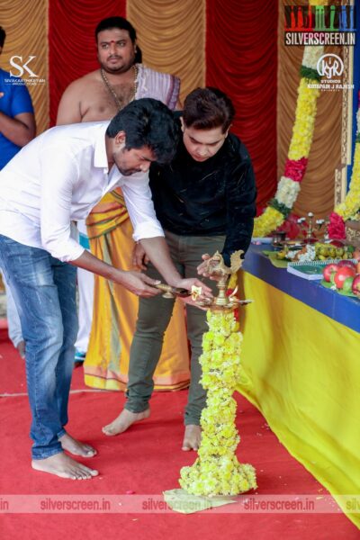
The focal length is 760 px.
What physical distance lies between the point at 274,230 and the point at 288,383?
1250 millimetres

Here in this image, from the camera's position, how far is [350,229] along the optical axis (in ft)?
12.6

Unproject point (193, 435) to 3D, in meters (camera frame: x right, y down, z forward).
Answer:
(0.05, 0.65, 3.01)

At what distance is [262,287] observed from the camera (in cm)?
356

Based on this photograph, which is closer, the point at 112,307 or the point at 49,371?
the point at 49,371

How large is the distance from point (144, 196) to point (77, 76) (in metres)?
5.98

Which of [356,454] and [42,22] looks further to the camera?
[42,22]

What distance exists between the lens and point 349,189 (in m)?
4.23

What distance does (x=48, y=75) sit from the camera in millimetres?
8164

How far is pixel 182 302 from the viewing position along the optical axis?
3748 millimetres

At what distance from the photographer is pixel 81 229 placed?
3.99 m

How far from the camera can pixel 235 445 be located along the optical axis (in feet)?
8.35

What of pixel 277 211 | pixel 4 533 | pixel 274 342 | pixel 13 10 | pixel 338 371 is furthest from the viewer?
pixel 13 10

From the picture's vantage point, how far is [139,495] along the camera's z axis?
101 inches

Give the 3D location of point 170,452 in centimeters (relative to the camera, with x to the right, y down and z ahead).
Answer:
(-4, 71, 296)

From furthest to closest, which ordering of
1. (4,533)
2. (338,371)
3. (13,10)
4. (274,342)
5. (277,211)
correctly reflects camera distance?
(13,10) → (277,211) → (274,342) → (338,371) → (4,533)

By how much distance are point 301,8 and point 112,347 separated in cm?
370

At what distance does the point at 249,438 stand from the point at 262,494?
1.77 ft

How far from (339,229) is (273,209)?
1.46 ft

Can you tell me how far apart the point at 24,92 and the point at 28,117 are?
0.13 metres

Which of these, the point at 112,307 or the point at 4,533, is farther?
the point at 112,307

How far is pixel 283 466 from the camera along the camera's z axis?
279 cm

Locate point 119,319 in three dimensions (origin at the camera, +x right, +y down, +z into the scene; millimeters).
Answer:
(-303, 249, 3783)
